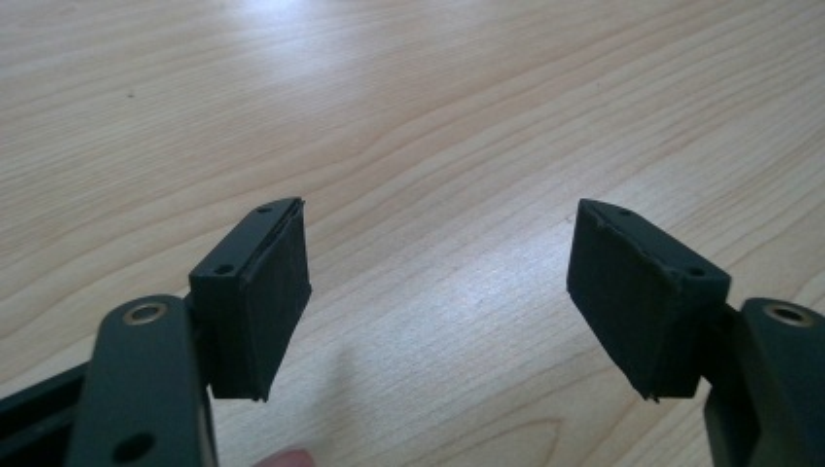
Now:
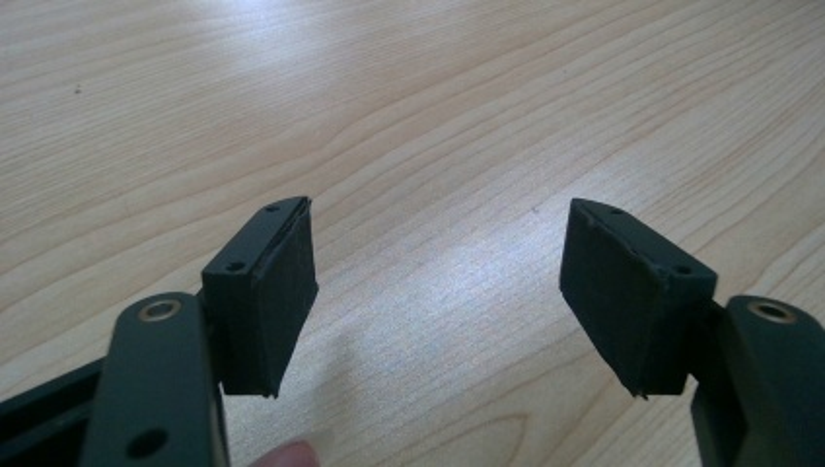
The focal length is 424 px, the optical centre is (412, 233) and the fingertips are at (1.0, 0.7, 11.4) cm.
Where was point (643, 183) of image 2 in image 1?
[676, 196]
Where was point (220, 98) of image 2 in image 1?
[263, 104]
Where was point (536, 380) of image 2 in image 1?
[569, 386]
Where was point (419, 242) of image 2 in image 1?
[454, 247]
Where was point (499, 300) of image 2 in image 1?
[533, 306]
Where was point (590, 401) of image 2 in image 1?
[624, 409]
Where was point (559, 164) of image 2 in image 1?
[592, 175]
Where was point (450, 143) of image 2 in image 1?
[485, 151]
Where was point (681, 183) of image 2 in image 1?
[716, 197]
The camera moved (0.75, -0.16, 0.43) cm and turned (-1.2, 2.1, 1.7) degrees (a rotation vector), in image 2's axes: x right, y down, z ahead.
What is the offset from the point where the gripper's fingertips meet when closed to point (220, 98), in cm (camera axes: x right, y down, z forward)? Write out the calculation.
Match in image 1: (263, 104)
Lens distortion: small
Corrected for the turn = (263, 104) rotated by (1.2, -2.1, -1.7) degrees = (240, 97)
Disparity in x = 240 - 220 = 20 px
Pixels from centre = 240 - 412 = -172 px
Depth = (focal length × move right - pixels from centre × move ahead) / disparity = (424 × 0.75 - (-172) × 0.43) / 20 = (318 - (-73.96)) / 20 = 391.96 / 20 = 19.6 cm
Right of the camera = (x - centre x) × depth / focal length = (220 - 412) × 19.6 / 424 = -8.9 cm
Down from the camera = (y - centre y) × depth / focal length = (98 - 233) × 19.6 / 424 = -6.2 cm
From the fingertips = (right, down, depth) - fingertips = (-8.9, -6.2, 19.6) - (1.0, 0.7, 11.4) = (-9.9, -6.9, 8.2) cm
Between the fingers? no
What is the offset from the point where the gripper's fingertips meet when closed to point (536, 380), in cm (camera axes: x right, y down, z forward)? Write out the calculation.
Match in image 1: (569, 386)
Lens distortion: small
Corrected for the turn = (569, 386) rotated by (1.2, -2.1, -1.7) degrees = (555, 370)
Disparity in x = 555 - 536 = 19 px
Pixels from centre = 555 - 412 = 143 px
Depth = (focal length × move right - pixels from centre × move ahead) / disparity = (424 × 0.75 - 143 × 0.43) / 19 = (318 - 61.49) / 19 = 256.51 / 19 = 13.5 cm
Right of the camera = (x - centre x) × depth / focal length = (536 - 412) × 13.5 / 424 = 3.9 cm
Down from the camera = (y - centre y) × depth / focal length = (380 - 233) × 13.5 / 424 = 4.7 cm
From the fingertips = (right, down, depth) - fingertips = (3.9, 4.7, 13.5) - (1.0, 0.7, 11.4) = (2.9, 4.0, 2.1) cm
Between the fingers? no
